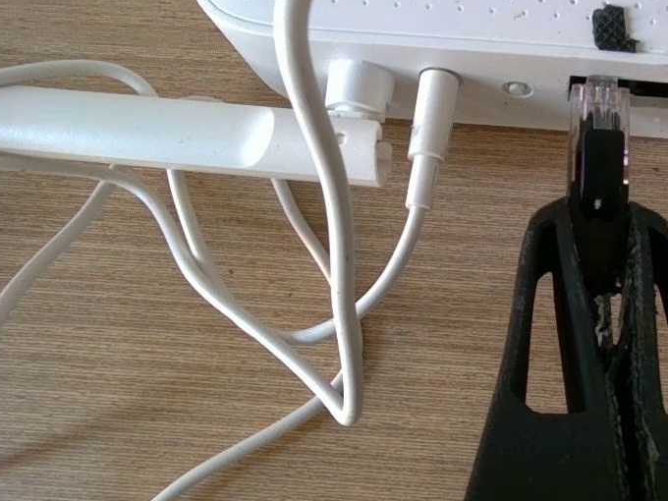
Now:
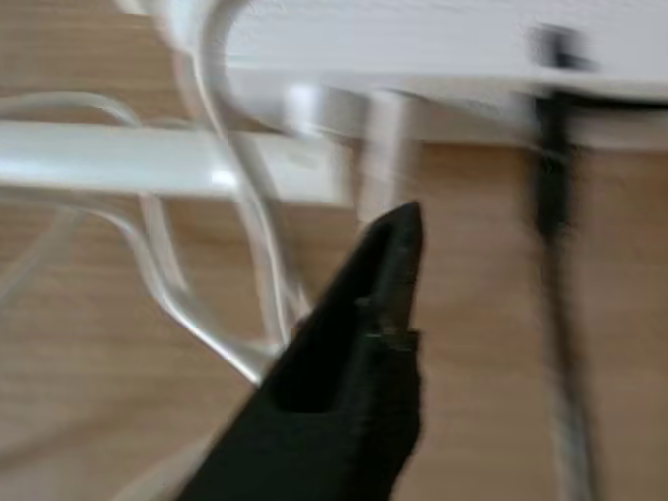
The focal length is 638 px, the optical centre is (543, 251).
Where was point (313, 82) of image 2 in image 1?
[352, 56]
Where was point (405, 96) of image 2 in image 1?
[442, 75]
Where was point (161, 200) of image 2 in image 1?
[185, 176]
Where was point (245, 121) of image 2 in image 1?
[271, 95]
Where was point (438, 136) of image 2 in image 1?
[471, 116]
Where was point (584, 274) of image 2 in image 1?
hidden
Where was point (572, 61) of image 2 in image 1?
[618, 42]
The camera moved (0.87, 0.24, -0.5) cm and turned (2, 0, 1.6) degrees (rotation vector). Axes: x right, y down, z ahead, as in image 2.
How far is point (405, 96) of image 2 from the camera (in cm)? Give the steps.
Same point in image 1: (442, 75)
Lens distortion: small
Without the rotation = (442, 75) rotated by (-2, 0, -1.6) degrees = (438, 102)
Shift in x = 438 - 405 = 33 px
Pixels from centre = 438 - 543 = -105 px
Depth = (focal length · move right - pixels from centre · move ahead) / shift = (638 · 0.87 - (-105) · (-0.5)) / 33 = (555.06 - 52.5) / 33 = 502.56 / 33 = 15.2 cm
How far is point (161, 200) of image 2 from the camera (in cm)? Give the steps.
Same point in image 1: (185, 176)
Lens distortion: small
Without the rotation = (185, 176) rotated by (-2, 0, -1.6) degrees = (185, 208)
Shift in x = 185 - 161 = 24 px
Pixels from centre = 185 - 543 = -358 px
Depth = (focal length · move right - pixels from centre · move ahead) / shift = (638 · 0.87 - (-358) · (-0.5)) / 24 = (555.06 - 179) / 24 = 376.06 / 24 = 15.7 cm
